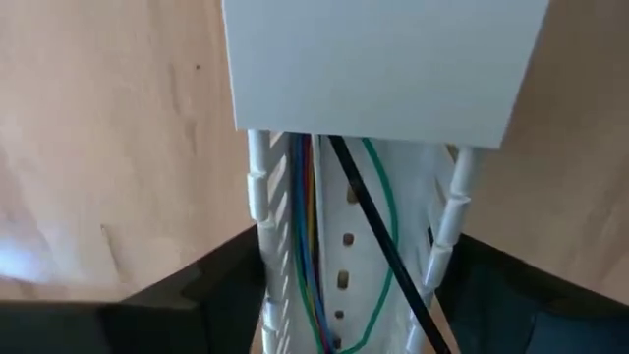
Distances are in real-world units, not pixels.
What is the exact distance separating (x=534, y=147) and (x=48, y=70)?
0.196 metres

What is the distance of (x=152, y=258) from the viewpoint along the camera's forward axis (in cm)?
17.9

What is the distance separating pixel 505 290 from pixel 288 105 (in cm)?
5.9

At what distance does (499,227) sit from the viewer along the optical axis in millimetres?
129

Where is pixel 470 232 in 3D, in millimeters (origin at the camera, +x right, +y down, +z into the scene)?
(64, 22, 133)

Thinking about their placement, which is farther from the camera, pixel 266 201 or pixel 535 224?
pixel 535 224

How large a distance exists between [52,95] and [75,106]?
0.011 meters

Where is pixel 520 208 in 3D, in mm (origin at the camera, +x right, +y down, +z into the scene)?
(79, 11, 123)

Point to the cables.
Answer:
(313, 245)

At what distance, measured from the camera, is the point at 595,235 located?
12.2 centimetres

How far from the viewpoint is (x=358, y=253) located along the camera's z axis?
0.128 m

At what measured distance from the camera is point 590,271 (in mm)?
130

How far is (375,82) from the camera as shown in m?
0.062

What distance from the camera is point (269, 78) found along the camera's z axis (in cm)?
6.4

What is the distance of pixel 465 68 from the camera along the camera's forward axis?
58 mm

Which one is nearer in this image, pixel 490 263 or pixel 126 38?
pixel 490 263

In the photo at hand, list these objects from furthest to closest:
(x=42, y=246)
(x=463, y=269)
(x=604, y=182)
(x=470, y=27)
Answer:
(x=42, y=246) → (x=604, y=182) → (x=463, y=269) → (x=470, y=27)

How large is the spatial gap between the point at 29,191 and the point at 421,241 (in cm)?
20.5
